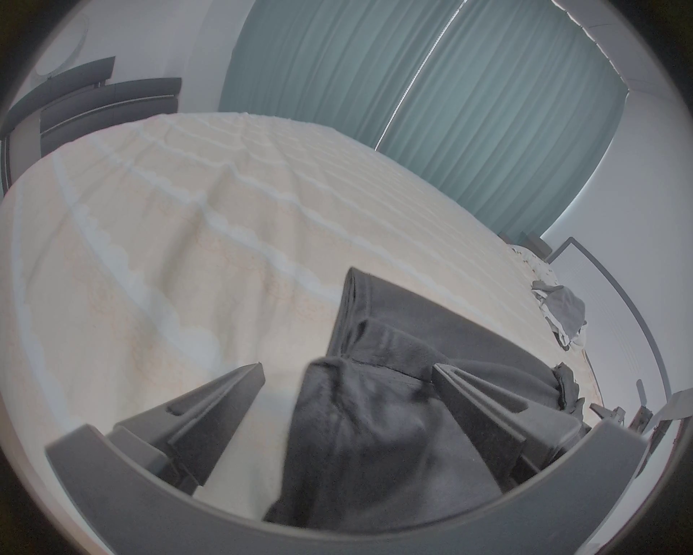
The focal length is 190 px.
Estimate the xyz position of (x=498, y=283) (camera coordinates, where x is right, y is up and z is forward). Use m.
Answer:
(0.342, -0.014, 0.346)

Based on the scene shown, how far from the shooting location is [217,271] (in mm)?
99

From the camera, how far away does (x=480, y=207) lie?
1.352 metres

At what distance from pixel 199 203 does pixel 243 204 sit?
3.9 centimetres

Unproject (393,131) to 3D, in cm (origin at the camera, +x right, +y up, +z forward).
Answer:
(37.0, 113.4, 120.1)

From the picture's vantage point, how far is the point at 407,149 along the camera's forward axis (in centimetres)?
125.8

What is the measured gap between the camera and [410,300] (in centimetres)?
15.3

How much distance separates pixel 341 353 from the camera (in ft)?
0.335

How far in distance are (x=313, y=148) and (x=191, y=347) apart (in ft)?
1.556

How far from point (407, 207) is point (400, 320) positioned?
0.299 m

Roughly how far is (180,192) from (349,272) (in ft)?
0.546

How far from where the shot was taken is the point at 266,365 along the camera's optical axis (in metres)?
0.081

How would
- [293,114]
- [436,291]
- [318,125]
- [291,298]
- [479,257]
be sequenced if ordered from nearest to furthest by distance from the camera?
1. [291,298]
2. [436,291]
3. [479,257]
4. [318,125]
5. [293,114]

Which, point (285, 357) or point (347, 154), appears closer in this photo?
point (285, 357)

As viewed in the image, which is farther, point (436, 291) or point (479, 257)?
point (479, 257)

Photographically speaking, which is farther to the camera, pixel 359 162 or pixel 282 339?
pixel 359 162

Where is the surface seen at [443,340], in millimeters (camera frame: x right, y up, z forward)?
(85, -54, 146)

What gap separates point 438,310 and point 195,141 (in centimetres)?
41.2

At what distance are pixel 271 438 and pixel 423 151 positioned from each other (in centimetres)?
170.1

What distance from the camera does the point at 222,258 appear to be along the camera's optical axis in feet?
0.351

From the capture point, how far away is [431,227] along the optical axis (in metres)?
0.347

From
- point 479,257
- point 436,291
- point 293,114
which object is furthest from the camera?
point 293,114

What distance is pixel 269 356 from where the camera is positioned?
3.31 inches
